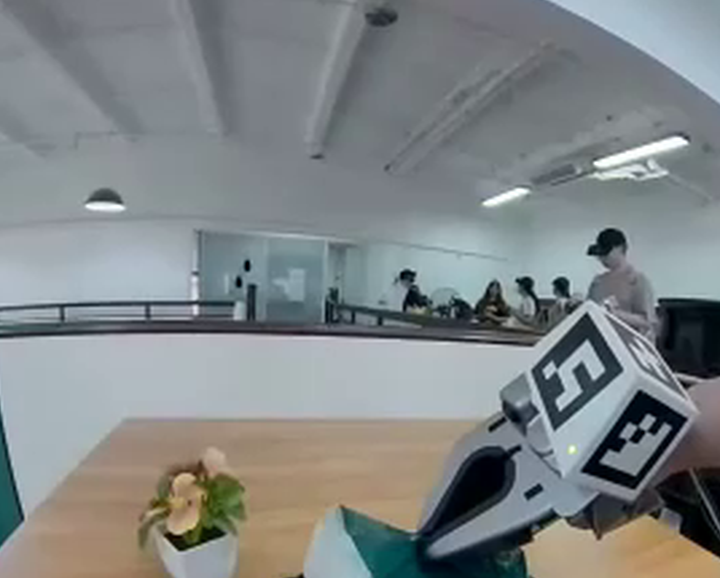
Looking from the camera, how much further away is pixel (210, 506) than pixel (619, 426)?
a) 35.6 inches
b) 7.6 inches
c) 77.0 inches
d) 16.5 inches
b

I want the one farther from the camera, pixel (562, 372) or pixel (124, 530).
a) pixel (562, 372)
b) pixel (124, 530)
b

Depth-wise, which is further back, pixel (592, 165) or pixel (310, 81)?
a) pixel (592, 165)
b) pixel (310, 81)
b

